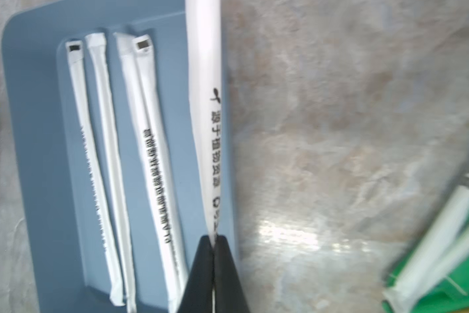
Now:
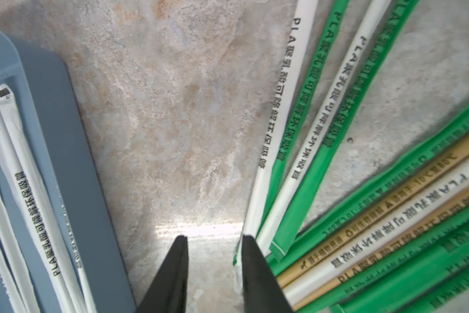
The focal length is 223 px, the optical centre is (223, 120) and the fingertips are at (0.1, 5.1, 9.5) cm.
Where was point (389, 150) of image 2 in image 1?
out of view
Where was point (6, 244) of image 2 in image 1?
[115, 198]
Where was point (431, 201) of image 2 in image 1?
out of view
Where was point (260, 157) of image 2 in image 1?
[462, 176]
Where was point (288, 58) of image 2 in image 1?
out of view
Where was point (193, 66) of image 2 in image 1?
[391, 52]
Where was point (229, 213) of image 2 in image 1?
[390, 228]
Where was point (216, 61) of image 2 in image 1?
[427, 51]
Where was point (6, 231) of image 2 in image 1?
[117, 186]
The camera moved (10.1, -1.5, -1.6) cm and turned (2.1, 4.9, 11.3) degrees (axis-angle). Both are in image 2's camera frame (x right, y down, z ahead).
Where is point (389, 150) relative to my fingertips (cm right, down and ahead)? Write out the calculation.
In image 1: out of view, so can't triangulate
Depth by eye ≈ 13.9 cm
Right of the camera = (x - centre x) × depth / focal length = (389 - 223) × 13.9 / 223 = 10.3 cm
Down from the camera = (y - centre y) × depth / focal length = (150 - 120) × 13.9 / 223 = 1.9 cm
From the fingertips = (right, down, depth) - fingertips = (10.3, 1.9, 13.9) - (0.1, 5.1, 9.5) = (10.2, -3.2, 4.4) cm
If I closed now, would that point be between the fingertips? no
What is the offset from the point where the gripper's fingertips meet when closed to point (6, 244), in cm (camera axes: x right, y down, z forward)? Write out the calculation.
In image 1: (115, 198)
Lens distortion: small
Corrected for the turn = (115, 198) rotated by (-2.1, -4.9, -11.3) degrees = (108, 234)
Disparity in x = 108 - 6 = 102 px
Pixels from centre = 108 - 223 = -115 px
Depth = (focal length × move right - pixels from centre × move ahead) / disparity = (223 × 10.1 - (-115) × (-1.6)) / 102 = (2252.3 - 184) / 102 = 2068.3 / 102 = 20.3 cm
Right of the camera ≈ -19.8 cm
Down from the camera ≈ 10.5 cm
From the fingertips = (right, down, depth) - fingertips = (-19.8, 10.5, 20.3) - (0.1, 5.1, 9.5) = (-19.9, 5.4, 10.8) cm
If I closed now, would that point be between the fingertips? no
